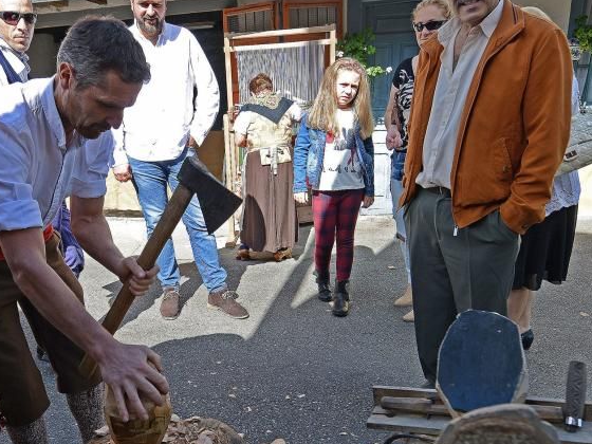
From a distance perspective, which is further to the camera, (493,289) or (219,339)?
(219,339)

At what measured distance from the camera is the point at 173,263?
14.8 feet

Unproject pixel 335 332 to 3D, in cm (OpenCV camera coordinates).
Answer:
(28, 80, 416)

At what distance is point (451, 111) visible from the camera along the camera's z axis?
2476 millimetres

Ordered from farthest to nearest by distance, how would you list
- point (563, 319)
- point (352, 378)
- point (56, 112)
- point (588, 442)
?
1. point (563, 319)
2. point (352, 378)
3. point (56, 112)
4. point (588, 442)

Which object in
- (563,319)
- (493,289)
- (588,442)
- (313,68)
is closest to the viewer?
(588,442)

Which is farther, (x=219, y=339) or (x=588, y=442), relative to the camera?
(x=219, y=339)

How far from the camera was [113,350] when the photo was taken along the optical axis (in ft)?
5.25

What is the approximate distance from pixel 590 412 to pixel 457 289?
100cm

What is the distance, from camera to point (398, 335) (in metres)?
4.09

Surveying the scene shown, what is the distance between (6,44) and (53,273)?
1.99 meters

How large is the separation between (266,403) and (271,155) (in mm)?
2752

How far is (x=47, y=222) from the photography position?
2.13m

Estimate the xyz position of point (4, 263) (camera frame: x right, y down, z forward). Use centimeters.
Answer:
(-109, 16, 210)

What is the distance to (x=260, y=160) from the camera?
5502mm

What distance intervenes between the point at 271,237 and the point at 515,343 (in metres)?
4.09

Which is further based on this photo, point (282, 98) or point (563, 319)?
point (282, 98)

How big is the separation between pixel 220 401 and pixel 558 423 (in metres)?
2.14

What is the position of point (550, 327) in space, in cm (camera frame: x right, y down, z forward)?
(183, 77, 424)

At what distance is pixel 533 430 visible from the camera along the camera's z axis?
3.14 ft

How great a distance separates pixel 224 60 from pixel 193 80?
3.45m

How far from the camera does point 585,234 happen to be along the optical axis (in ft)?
21.1

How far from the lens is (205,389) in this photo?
3421mm
